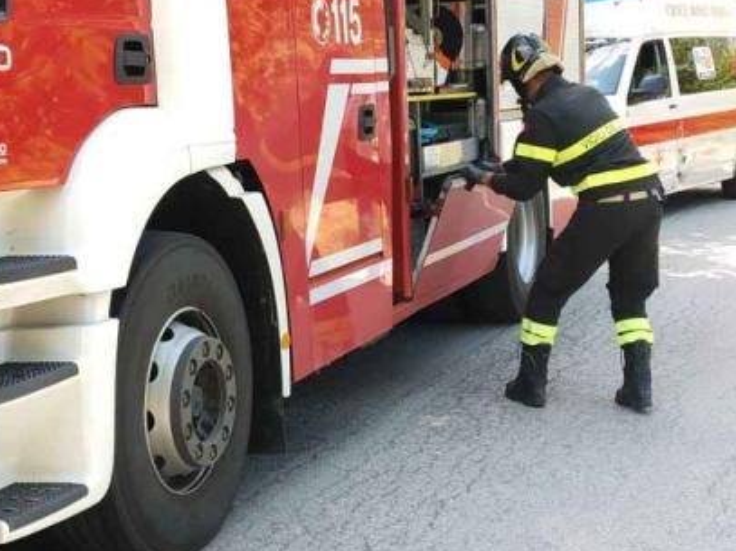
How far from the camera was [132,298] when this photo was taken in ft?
11.9

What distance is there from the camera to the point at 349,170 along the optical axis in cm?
513

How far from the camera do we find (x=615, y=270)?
6261mm

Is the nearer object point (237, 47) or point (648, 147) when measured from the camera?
point (237, 47)

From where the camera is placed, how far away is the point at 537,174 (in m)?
6.07

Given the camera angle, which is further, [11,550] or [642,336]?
[642,336]

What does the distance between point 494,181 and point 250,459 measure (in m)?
1.92

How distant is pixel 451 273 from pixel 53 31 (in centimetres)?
374

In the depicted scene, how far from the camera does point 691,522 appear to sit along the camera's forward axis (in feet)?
15.1

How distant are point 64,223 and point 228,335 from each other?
40.3 inches

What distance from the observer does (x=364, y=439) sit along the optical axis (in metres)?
5.66

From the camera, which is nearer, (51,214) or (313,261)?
(51,214)

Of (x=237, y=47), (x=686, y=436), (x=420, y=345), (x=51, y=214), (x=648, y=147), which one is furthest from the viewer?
(x=648, y=147)

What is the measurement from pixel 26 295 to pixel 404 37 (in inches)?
123

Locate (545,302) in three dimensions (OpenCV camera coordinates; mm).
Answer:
(896, 139, 6222)

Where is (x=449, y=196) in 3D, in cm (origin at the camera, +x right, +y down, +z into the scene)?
(42, -42, 642)

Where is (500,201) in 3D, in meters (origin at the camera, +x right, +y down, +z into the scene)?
(0.80, -0.45, 7.50)

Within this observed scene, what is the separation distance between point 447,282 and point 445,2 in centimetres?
173

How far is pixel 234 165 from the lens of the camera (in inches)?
167

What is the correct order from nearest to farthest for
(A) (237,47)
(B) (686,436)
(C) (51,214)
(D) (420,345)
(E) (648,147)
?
(C) (51,214), (A) (237,47), (B) (686,436), (D) (420,345), (E) (648,147)

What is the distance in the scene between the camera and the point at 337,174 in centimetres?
501

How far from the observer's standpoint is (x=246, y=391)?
4.36 metres

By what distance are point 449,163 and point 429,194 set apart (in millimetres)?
341
